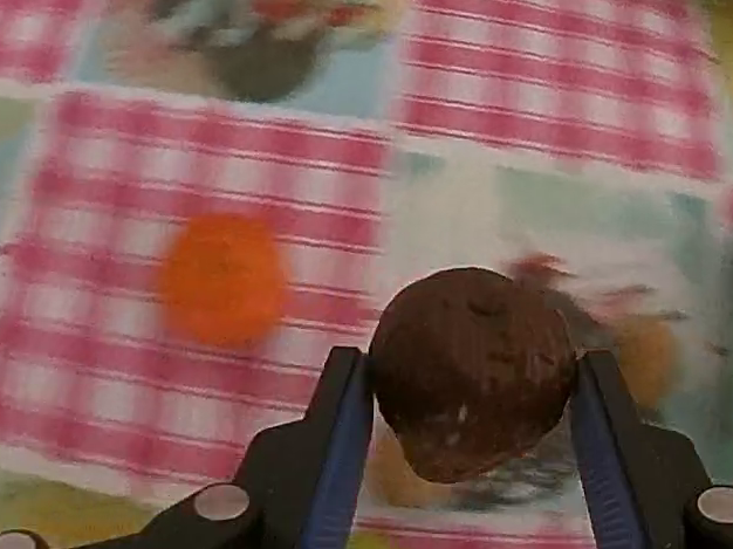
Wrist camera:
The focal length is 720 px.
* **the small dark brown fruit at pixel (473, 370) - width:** 1.3 inches.
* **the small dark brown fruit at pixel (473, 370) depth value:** 4.0 inches.
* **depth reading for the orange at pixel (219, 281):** 7.2 inches.
